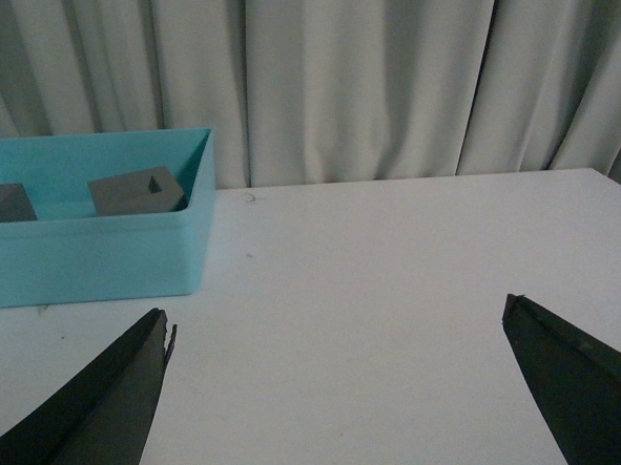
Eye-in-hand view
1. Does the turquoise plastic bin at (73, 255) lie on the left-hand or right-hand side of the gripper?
left
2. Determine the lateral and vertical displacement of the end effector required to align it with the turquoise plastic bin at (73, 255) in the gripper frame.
left 0.206 m / down 0.154 m
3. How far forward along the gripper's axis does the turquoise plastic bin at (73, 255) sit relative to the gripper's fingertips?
0.240 m
